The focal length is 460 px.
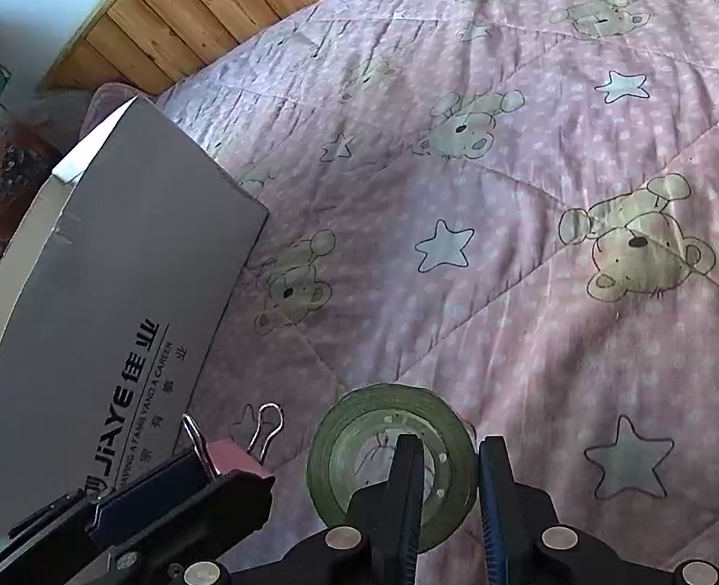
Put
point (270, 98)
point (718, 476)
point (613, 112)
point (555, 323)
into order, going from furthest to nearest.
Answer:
point (270, 98) → point (613, 112) → point (555, 323) → point (718, 476)

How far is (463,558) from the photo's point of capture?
133mm

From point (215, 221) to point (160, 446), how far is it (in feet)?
0.44

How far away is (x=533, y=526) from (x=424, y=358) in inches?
4.22

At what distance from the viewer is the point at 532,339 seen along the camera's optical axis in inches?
6.26

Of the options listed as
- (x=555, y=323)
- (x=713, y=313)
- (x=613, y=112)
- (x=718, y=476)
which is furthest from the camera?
(x=613, y=112)

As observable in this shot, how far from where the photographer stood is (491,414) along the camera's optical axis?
0.15m

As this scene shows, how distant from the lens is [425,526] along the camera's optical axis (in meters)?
0.11

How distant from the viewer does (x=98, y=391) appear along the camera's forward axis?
0.689 feet

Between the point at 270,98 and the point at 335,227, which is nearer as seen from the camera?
the point at 335,227

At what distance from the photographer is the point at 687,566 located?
53 mm

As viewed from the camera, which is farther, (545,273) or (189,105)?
(189,105)

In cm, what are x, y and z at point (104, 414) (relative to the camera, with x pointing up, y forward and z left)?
(-5.9, 21.2, 13.8)

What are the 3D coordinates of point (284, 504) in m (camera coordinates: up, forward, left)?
(-0.091, 0.187, 0.036)

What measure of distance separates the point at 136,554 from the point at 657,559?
0.15m

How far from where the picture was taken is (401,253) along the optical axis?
217mm

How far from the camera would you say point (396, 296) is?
20.6cm

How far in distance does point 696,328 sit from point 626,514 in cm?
6.7

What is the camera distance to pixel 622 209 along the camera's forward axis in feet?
0.53

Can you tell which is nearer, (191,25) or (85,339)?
(85,339)

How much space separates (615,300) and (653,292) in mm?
14

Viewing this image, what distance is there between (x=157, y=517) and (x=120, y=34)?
81.9 centimetres

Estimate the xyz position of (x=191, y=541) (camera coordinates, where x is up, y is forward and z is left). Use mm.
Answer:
(-65, 108, 49)
